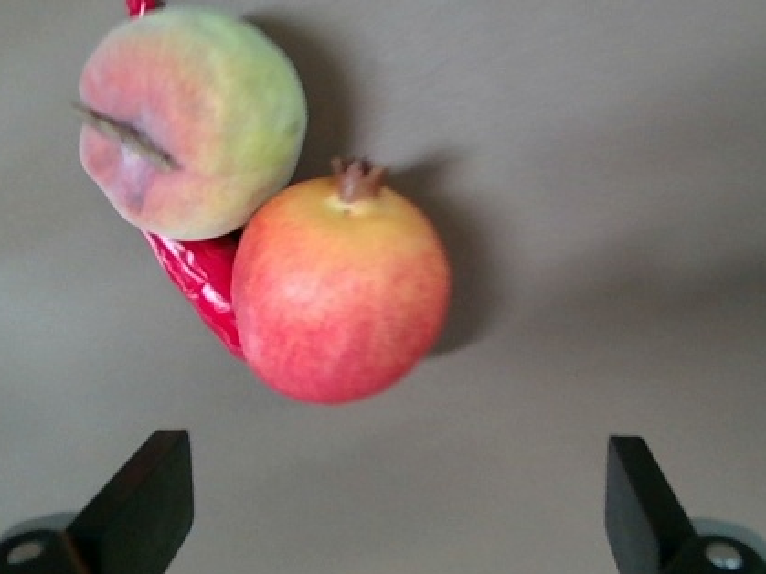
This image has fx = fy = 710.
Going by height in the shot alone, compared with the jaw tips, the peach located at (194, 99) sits higher.
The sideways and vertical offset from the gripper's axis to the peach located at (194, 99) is 7.0 cm to the left and 8.2 cm up.
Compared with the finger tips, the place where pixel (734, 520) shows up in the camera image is lower.
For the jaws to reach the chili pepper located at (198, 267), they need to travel 8.3 cm to the left, 2.0 cm up and 10.3 cm forward.
